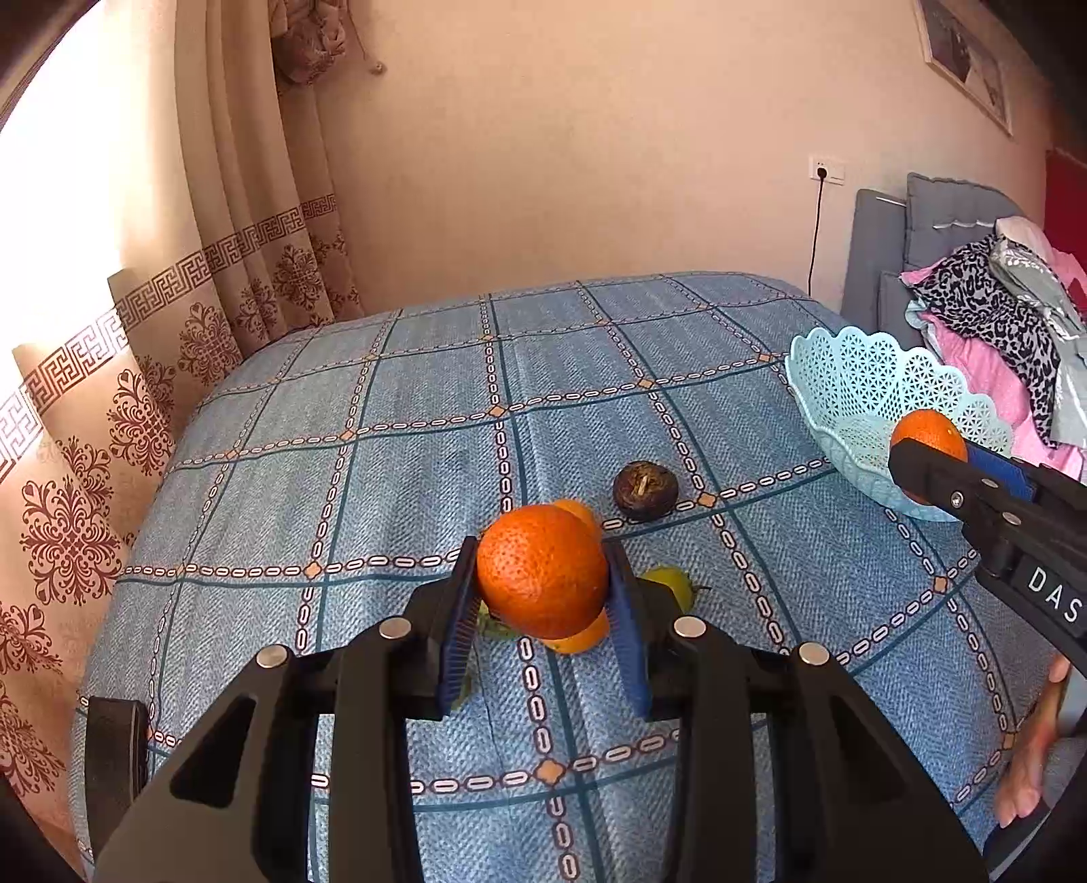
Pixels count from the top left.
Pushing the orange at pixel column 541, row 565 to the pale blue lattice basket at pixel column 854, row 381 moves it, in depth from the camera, farther
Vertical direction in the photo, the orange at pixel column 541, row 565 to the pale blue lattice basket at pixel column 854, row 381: up.
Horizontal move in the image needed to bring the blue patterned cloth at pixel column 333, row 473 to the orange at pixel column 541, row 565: right.
